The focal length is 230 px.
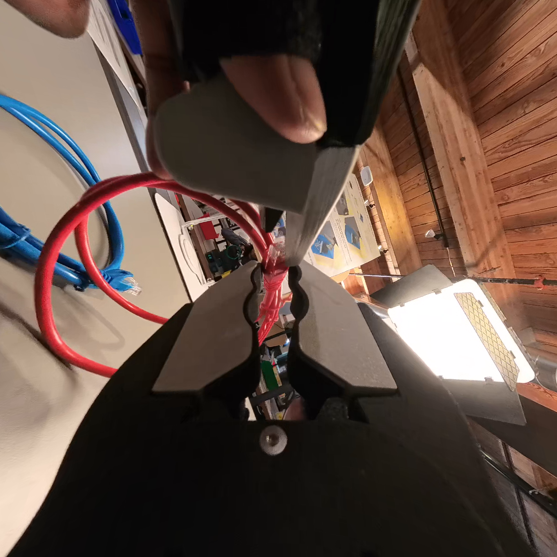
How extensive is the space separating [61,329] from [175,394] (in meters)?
0.131

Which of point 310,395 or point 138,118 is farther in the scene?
point 138,118

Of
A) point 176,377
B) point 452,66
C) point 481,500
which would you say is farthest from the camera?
point 452,66

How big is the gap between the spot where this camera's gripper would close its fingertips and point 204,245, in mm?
1788

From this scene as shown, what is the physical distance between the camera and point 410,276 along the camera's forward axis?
0.544 metres

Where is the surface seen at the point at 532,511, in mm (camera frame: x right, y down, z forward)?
(3244, 2984, 2988)

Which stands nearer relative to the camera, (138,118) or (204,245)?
(138,118)

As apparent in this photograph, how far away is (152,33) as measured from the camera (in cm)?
7.8

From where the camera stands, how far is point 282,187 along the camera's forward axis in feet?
0.249

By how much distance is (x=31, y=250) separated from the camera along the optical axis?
0.128 metres

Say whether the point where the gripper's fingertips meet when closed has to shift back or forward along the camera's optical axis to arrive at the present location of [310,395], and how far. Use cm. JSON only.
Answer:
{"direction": "back", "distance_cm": 7.1}

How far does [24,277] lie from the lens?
0.430 ft

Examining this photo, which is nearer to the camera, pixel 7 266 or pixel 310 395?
pixel 310 395

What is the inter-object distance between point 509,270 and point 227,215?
3.195 meters

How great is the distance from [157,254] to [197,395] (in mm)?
318

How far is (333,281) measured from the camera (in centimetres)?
10.8

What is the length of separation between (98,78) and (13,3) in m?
0.410

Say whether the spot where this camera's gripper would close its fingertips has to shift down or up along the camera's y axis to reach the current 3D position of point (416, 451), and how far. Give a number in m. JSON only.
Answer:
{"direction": "down", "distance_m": 0.046}

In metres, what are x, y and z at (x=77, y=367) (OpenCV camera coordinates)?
(-0.125, 0.055, 0.145)

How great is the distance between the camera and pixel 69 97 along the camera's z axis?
245mm

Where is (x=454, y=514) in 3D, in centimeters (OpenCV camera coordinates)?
(3.0, 4.1, 4.0)

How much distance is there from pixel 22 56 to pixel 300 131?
0.965 feet

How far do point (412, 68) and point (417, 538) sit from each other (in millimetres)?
3274

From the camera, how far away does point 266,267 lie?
0.136m

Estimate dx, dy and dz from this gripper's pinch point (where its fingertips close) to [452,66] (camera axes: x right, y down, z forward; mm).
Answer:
(1611, -1957, 2023)

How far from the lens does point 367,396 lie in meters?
0.062

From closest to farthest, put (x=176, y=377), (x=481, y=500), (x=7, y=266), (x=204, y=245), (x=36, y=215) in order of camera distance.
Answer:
(x=481, y=500)
(x=176, y=377)
(x=7, y=266)
(x=36, y=215)
(x=204, y=245)
